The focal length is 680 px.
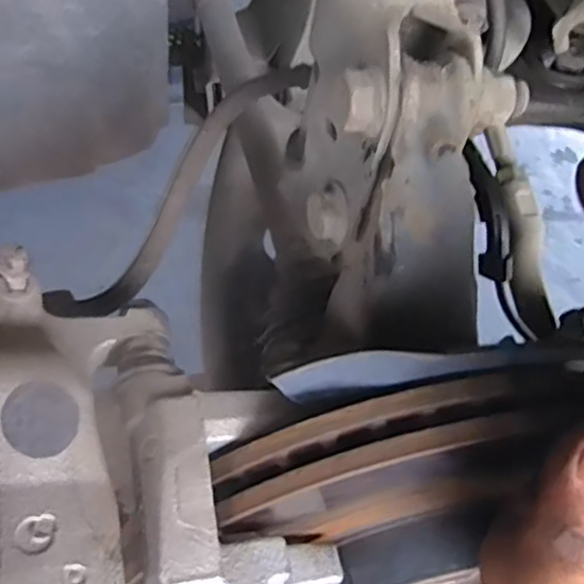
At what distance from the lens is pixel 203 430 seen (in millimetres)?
230

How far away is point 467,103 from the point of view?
0.808 feet

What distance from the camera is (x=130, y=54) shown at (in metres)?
0.427

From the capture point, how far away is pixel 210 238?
50.7 cm

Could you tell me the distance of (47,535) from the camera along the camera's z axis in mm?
192

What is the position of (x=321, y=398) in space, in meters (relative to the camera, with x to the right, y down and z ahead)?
(0.010, 0.036, 0.236)

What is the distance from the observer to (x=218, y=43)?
0.459 meters

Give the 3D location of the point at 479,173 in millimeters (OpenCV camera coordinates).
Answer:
(77, -49, 283)

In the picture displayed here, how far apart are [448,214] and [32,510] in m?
0.173

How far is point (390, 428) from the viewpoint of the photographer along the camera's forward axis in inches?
8.78

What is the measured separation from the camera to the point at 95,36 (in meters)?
0.399

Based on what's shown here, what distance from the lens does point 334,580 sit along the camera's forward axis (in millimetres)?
244

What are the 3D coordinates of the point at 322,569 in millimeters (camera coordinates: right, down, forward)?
(11, 97, 244)
